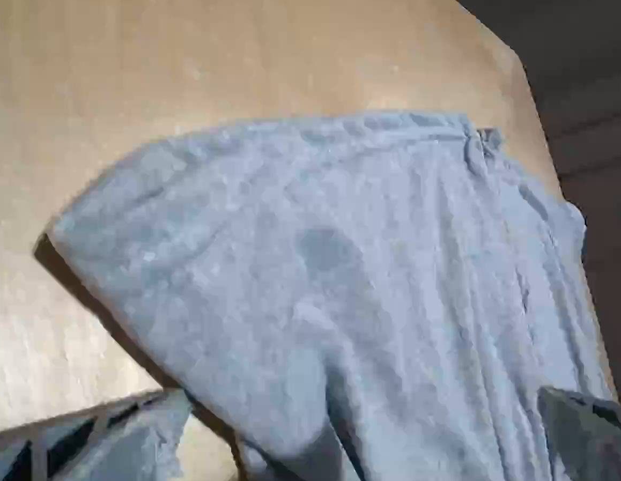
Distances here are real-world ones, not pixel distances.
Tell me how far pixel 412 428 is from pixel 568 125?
39.17 inches

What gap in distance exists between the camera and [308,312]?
0.152 m

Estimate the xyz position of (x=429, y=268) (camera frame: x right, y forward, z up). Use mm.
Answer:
(51, 224, -12)

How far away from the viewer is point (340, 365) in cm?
15.8

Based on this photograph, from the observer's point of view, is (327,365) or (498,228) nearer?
(327,365)

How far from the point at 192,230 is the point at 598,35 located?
3.572ft

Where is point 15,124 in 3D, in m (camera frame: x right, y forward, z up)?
(-0.063, 0.111, 0.025)

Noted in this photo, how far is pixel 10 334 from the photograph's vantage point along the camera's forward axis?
99 millimetres

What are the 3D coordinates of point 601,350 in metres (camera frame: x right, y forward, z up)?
(0.301, 0.502, -0.114)

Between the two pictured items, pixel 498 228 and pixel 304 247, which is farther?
pixel 498 228

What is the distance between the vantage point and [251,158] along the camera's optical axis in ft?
0.480

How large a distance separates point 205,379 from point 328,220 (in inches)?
2.71

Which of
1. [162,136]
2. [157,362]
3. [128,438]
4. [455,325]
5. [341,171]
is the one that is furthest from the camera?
[455,325]

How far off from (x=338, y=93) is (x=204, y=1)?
0.070 m

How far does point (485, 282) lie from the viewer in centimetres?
27.0

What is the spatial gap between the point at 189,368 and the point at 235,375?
0.012m

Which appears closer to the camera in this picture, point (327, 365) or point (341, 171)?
point (327, 365)

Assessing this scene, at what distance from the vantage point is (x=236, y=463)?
0.427 feet

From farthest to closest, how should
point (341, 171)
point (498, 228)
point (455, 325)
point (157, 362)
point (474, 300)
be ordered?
point (498, 228)
point (474, 300)
point (455, 325)
point (341, 171)
point (157, 362)

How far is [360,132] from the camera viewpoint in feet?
0.687

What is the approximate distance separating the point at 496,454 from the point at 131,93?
19.9 centimetres

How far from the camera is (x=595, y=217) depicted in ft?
3.216

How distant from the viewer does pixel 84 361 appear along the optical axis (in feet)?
0.359
